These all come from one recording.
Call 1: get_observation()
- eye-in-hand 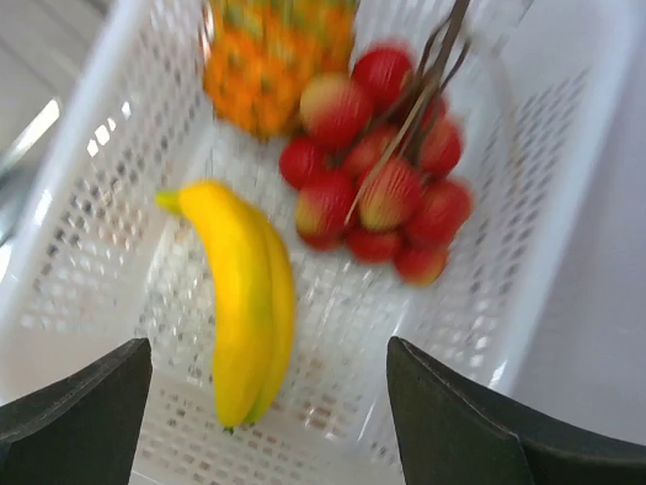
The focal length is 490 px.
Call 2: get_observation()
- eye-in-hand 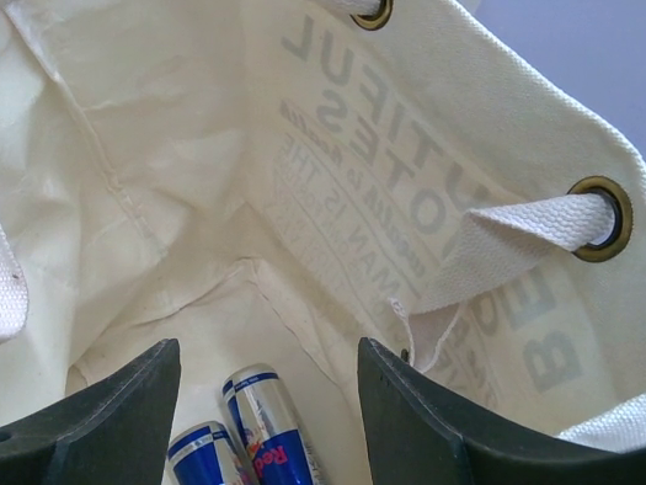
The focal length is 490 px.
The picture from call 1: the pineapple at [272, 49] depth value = 0.25 m
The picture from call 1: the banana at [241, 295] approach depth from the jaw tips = 0.09 m
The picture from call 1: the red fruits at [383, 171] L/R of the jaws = right
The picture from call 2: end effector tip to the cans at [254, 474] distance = 0.28 m
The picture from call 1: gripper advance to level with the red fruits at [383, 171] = 0.13 m
